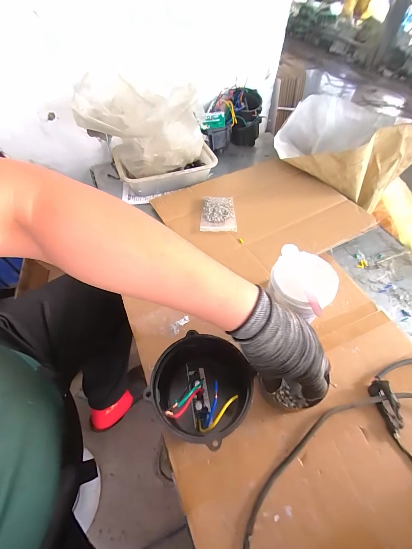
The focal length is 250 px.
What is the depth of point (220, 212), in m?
0.57
